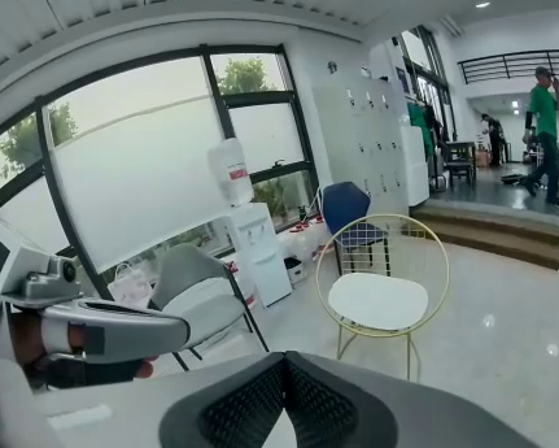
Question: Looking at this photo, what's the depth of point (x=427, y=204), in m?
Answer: Roughly 2.38 metres

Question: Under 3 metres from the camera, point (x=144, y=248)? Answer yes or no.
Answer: Yes

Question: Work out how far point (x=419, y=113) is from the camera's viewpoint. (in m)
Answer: Roughly 2.40 metres

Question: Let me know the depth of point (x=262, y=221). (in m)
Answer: Roughly 1.47 metres

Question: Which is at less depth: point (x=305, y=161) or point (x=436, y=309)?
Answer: Point (x=436, y=309)

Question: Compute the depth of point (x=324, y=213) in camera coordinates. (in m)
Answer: Roughly 1.66 metres

